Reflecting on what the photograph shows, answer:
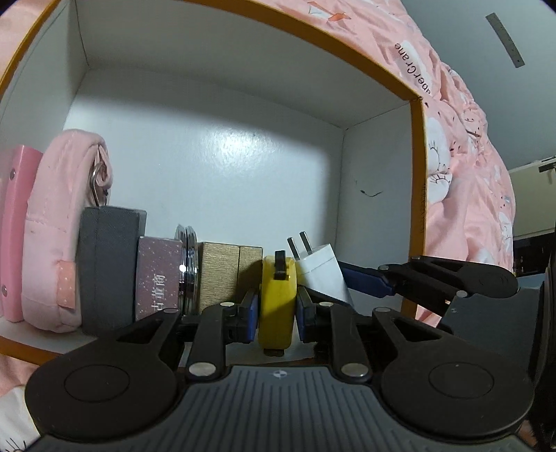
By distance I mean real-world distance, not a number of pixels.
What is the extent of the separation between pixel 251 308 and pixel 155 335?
49 millimetres

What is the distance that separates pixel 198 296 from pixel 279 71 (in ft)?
0.608

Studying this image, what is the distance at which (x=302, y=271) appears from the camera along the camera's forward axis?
17.3 cm

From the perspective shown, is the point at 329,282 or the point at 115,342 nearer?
the point at 115,342

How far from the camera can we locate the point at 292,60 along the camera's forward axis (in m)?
0.170

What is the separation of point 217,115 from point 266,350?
199mm

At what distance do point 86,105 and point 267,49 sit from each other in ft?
0.533

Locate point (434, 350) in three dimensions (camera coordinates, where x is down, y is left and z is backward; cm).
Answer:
(3.5, -4.6, -6.1)

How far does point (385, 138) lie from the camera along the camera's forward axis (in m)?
0.225

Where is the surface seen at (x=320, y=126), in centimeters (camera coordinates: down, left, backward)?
(-11.8, -4.6, -26.8)

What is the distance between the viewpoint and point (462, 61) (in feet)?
3.962

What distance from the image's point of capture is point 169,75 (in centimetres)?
19.2

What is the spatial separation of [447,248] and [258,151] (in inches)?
9.20

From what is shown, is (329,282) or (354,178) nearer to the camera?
(329,282)

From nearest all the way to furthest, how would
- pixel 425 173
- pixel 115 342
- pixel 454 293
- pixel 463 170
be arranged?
pixel 115 342, pixel 454 293, pixel 425 173, pixel 463 170

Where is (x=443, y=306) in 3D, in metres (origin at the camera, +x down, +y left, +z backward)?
(0.045, -0.099, -0.128)

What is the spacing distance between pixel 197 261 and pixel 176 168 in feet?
0.308

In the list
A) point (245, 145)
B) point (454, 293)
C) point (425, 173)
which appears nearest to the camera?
point (454, 293)

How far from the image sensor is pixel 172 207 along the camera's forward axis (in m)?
0.200

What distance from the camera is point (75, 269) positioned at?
0.097m

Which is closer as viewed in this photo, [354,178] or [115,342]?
[115,342]

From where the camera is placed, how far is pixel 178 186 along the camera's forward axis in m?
0.202

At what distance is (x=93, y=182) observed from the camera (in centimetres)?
12.1
